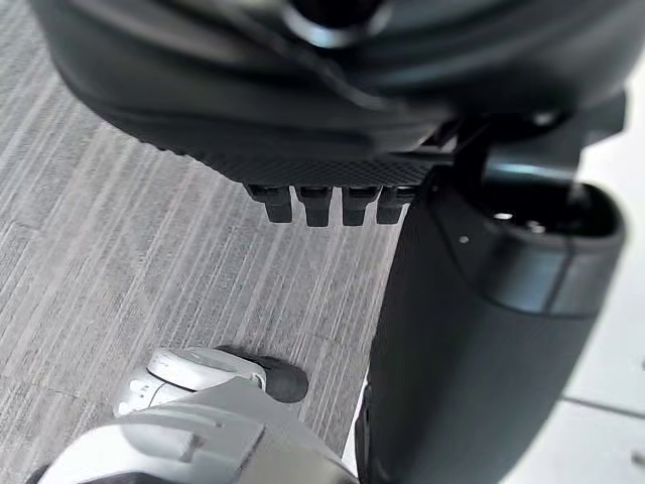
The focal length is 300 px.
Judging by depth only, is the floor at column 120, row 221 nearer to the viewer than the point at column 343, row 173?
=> no
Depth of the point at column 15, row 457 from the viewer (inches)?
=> 17.6 in
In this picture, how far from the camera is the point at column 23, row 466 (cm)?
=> 44.9 cm
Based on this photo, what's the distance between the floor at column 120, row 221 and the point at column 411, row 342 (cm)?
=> 63.1 cm
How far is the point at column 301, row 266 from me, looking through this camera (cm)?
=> 62.9 cm
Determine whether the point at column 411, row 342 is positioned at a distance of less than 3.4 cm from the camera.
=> no
